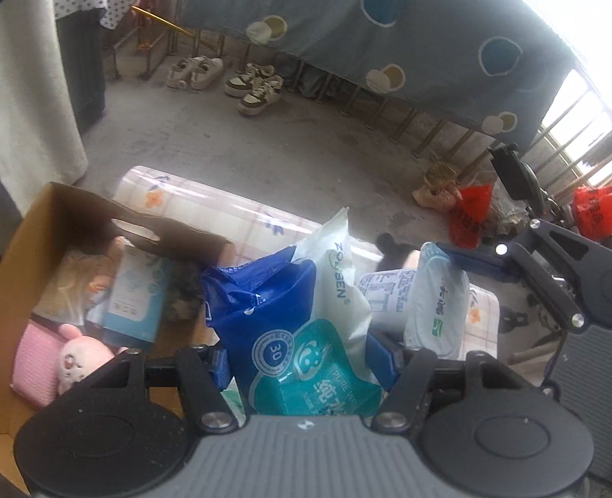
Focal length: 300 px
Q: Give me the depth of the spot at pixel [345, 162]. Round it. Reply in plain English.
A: It's roughly 47 inches from the lens.
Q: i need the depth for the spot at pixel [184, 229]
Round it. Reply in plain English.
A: I'd estimate 13 inches.
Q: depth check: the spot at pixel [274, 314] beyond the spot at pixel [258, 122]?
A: Nope.
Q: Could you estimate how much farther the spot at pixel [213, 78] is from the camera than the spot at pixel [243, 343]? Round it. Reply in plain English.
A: 42 inches, approximately.
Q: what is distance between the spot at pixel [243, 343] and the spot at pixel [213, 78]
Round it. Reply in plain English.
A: Just about 55 inches.
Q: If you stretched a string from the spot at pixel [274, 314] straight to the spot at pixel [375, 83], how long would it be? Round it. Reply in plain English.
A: Estimated: 51 inches.
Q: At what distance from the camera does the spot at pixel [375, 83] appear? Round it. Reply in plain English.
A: Estimated at 45 inches.
